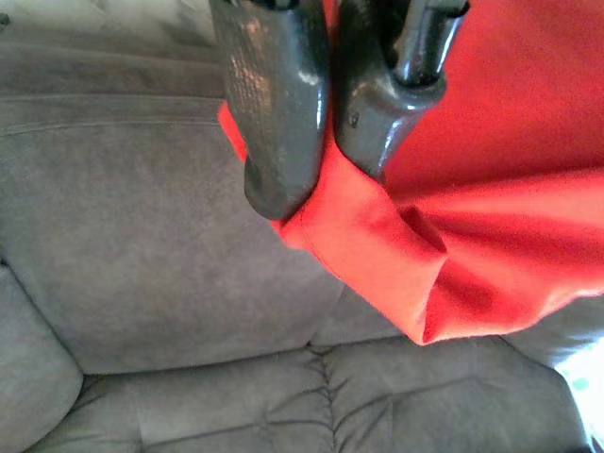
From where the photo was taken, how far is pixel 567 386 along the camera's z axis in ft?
3.205

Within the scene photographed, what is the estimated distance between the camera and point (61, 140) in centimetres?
37.3

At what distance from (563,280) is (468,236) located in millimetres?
31

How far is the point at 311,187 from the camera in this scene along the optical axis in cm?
7.1

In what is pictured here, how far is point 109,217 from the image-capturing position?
16.34 inches

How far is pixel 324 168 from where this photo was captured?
67mm

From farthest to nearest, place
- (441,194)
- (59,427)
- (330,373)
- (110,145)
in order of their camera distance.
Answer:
(330,373)
(59,427)
(110,145)
(441,194)

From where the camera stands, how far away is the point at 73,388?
661 millimetres

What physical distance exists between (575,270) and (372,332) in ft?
2.535

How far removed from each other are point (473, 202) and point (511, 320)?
34 millimetres

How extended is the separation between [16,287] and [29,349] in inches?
4.73

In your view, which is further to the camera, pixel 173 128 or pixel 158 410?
pixel 158 410

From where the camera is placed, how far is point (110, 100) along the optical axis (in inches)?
15.55

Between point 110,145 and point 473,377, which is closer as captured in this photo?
point 110,145

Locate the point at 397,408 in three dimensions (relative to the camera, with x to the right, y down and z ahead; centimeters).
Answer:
(20.8, 41.1, 84.1)

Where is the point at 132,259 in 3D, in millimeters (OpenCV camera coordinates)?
(-213, 41, 459)

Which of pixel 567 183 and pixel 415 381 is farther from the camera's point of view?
pixel 415 381

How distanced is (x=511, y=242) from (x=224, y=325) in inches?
23.06

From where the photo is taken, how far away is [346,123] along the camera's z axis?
2.39 inches

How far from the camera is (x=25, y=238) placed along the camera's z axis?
15.94 inches

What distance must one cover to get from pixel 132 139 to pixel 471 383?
0.898 metres

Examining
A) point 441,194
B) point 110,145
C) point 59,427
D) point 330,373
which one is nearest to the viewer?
point 441,194

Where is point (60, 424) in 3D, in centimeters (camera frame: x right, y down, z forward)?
(-43.1, 34.8, 65.5)
